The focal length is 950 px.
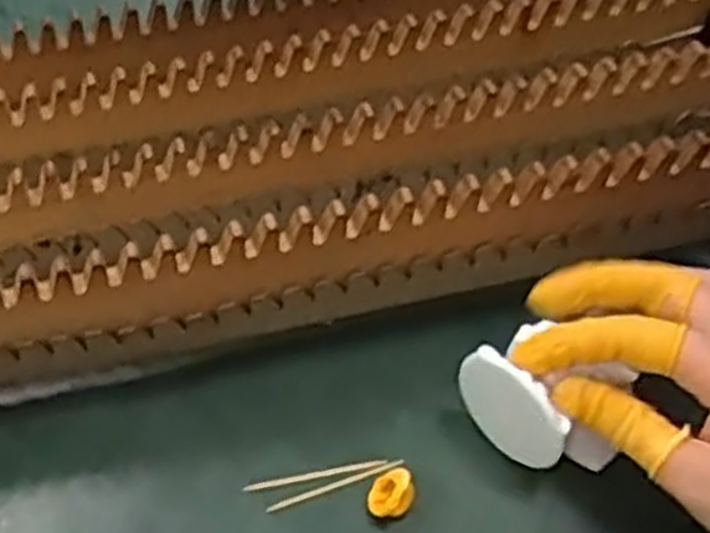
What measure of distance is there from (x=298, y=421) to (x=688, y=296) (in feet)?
0.525

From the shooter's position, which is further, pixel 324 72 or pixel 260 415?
pixel 324 72

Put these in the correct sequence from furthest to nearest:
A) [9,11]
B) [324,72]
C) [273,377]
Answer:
[9,11], [324,72], [273,377]

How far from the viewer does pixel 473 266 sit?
1.439ft

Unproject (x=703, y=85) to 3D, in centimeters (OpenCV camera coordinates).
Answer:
(15.6, -8.0, 48.3)

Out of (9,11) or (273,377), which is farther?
(9,11)

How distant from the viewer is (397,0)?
52.5cm

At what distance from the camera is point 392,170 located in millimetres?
461

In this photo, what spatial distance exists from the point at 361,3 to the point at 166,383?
0.229 meters

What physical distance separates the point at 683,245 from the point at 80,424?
0.959 ft

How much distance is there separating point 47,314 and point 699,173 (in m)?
0.284

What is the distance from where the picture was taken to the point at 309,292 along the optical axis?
0.414 m

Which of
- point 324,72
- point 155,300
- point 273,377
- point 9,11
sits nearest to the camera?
point 155,300

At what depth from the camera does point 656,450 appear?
0.365 metres

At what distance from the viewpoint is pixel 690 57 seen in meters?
0.482

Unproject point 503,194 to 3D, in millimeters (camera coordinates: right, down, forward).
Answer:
(59, -28, 415)

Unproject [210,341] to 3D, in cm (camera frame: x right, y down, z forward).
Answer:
(-6.4, 3.3, 41.4)

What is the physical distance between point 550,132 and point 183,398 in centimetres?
21.2

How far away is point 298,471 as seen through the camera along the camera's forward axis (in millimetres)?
394

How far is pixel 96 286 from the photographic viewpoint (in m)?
0.370

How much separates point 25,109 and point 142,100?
5.5 centimetres

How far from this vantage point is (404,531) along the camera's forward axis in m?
0.380
